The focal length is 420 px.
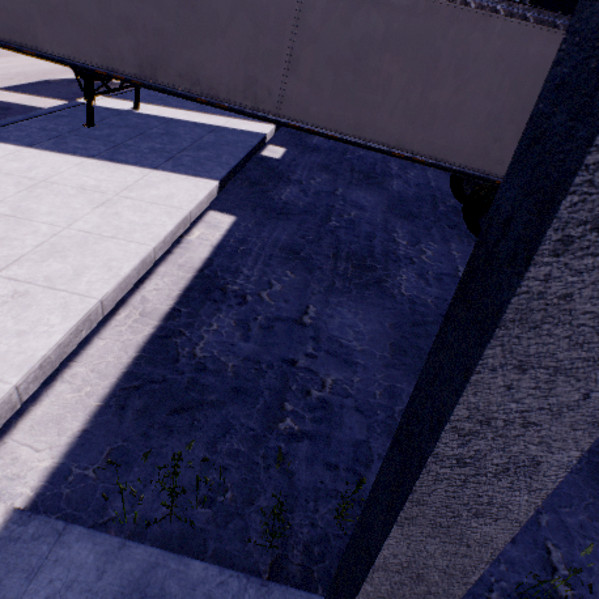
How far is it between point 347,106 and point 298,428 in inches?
250

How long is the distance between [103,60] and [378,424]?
866 cm

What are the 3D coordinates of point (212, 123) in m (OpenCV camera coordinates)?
(-2.33, -4.71, 10.86)

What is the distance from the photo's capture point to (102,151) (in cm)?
798

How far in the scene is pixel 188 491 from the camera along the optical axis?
11.4 feet

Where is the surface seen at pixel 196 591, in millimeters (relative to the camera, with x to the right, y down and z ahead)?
(-632, 1775, 2603)

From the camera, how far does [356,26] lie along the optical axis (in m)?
7.25

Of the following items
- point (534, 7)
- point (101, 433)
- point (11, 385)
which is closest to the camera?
point (11, 385)

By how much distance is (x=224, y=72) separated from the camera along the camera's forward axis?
7966mm

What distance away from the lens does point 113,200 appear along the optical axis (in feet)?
20.5

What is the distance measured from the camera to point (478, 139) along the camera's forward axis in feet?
26.2

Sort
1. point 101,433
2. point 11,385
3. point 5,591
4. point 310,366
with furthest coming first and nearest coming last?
point 310,366, point 101,433, point 11,385, point 5,591

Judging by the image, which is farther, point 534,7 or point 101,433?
point 534,7

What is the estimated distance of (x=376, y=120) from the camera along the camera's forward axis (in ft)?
26.5

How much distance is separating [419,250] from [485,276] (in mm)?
7626

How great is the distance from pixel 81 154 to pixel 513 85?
26.2 feet

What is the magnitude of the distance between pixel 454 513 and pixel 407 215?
9069mm

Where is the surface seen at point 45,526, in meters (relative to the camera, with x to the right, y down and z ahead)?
(-1.68, 1.49, 2.74)

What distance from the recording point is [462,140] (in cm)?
804

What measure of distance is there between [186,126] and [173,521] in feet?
31.2

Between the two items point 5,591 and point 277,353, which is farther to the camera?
point 277,353

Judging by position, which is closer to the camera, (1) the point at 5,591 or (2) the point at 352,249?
(1) the point at 5,591

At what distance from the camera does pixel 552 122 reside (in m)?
0.66
